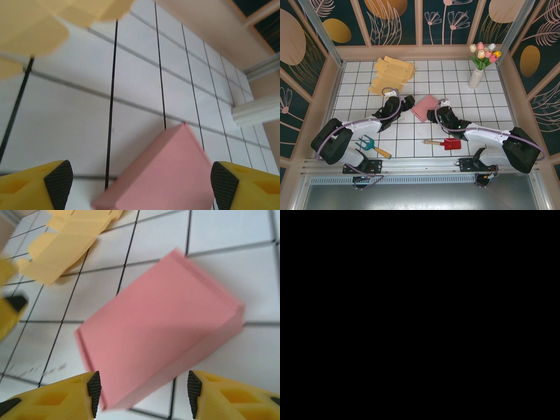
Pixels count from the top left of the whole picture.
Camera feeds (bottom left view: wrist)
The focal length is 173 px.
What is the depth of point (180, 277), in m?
0.175
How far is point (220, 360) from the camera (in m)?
0.169
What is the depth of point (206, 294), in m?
0.158
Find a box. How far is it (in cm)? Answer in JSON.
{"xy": [159, 324], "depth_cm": 16.5}
